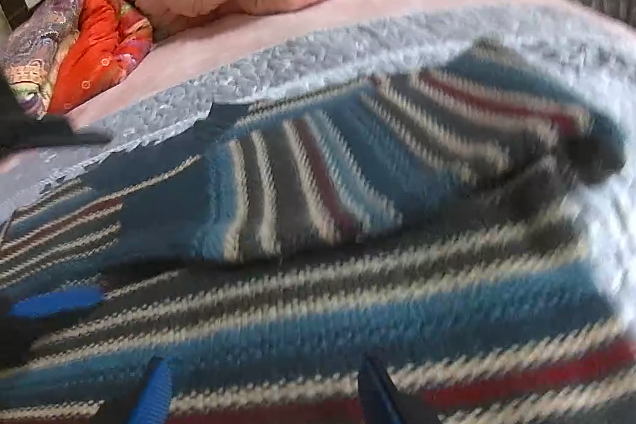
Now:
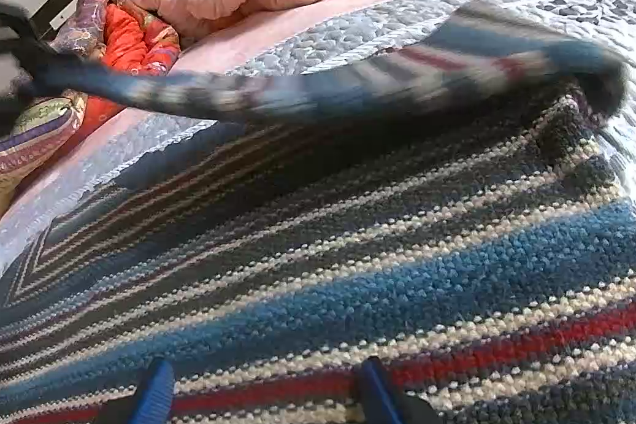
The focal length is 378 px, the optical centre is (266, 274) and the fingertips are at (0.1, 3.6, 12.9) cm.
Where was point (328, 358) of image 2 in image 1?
[302, 389]
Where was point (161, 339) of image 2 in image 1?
[131, 355]
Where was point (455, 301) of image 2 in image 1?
[424, 343]
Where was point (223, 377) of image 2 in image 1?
[197, 400]
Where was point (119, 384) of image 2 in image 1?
[87, 398]
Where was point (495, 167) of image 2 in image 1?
[470, 215]
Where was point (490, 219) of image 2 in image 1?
[461, 267]
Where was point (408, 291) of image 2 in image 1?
[380, 329]
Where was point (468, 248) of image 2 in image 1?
[438, 294]
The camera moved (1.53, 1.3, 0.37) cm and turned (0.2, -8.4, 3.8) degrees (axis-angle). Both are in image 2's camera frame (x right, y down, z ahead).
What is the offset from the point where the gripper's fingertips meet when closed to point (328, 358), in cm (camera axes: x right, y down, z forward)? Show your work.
In image 1: (302, 389)
Lens distortion: small
With the camera's turn undone = (302, 389) rotated by (-0.2, 8.4, -3.8) degrees = (367, 389)
Disparity in x = 367 - 328 = 39 px
Pixels from centre = 367 - 266 = 101 px
Depth = (focal length * move right - pixels from centre * move ahead) / disparity = (378 * 1.53 - 101 * 0.37) / 39 = (578.34 - 37.37) / 39 = 540.97 / 39 = 13.9 cm
Right of the camera = (x - centre x) * depth / focal length = (328 - 266) * 13.9 / 378 = 2.3 cm
Down from the camera = (y - centre y) * depth / focal length = (358 - 274) * 13.9 / 378 = 3.1 cm
Offset = (right, down, depth) - fingertips = (2.3, 3.1, 13.9) - (0.1, 3.6, 12.9) = (2.2, -0.5, 1.0) cm
Between the fingers? maybe
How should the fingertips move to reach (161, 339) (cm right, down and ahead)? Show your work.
In image 1: (131, 355)
Lens distortion: too large to triangulate
Depth by eye ≈ 19.3 cm
Right of the camera ≈ -5.6 cm
Down from the camera ≈ 3.4 cm
Offset = (right, down, depth) - fingertips = (-5.6, 3.4, 19.3) - (0.1, 3.6, 12.9) = (-5.7, -0.2, 6.4) cm
Between the fingers? no
